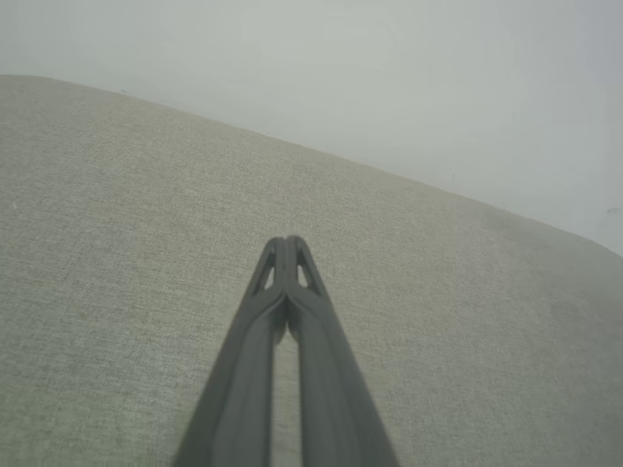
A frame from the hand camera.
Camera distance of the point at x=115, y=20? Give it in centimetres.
48.4 centimetres.
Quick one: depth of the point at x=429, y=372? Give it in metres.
0.232 metres.
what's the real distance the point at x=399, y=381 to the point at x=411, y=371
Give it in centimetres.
1.4 centimetres.
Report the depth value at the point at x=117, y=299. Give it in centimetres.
19.3 centimetres.
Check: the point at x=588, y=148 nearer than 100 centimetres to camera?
Yep.
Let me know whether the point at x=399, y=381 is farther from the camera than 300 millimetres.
Nope.
